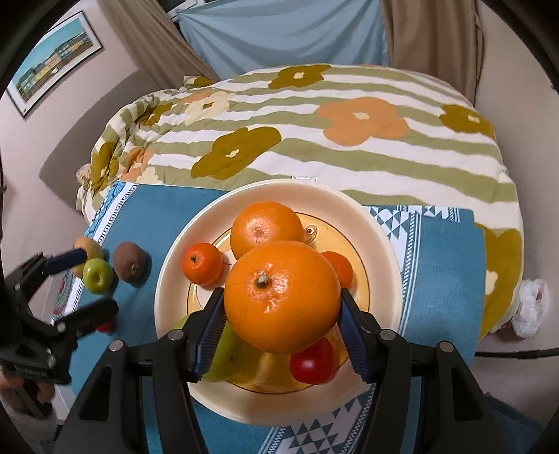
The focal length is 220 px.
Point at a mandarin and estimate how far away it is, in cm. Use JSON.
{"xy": [202, 263], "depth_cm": 17.2}
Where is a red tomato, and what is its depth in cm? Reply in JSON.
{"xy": [310, 363], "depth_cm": 11.7}
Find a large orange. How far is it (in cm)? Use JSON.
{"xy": [281, 296], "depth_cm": 8.6}
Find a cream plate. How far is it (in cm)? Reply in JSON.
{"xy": [174, 265], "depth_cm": 18.7}
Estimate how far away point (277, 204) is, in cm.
16.2
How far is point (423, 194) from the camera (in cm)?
36.7
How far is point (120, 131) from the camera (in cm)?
76.7
